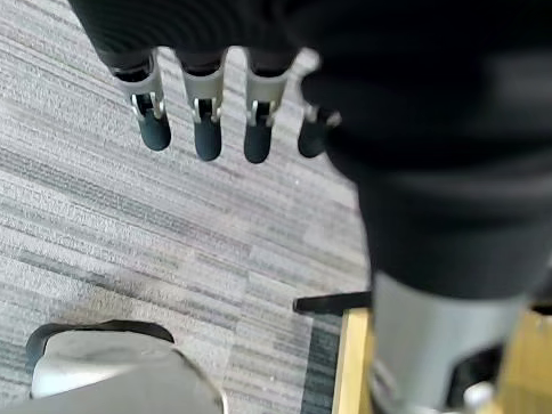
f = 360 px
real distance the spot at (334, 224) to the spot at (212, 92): 55.8 cm
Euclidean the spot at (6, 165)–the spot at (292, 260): 45.0 cm
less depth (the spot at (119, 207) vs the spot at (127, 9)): the spot at (127, 9)
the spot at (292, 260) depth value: 61.5 cm
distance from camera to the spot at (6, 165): 46.4 cm
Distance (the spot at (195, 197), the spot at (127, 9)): 51.2 cm
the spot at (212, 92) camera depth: 14.2 cm
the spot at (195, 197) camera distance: 56.9 cm
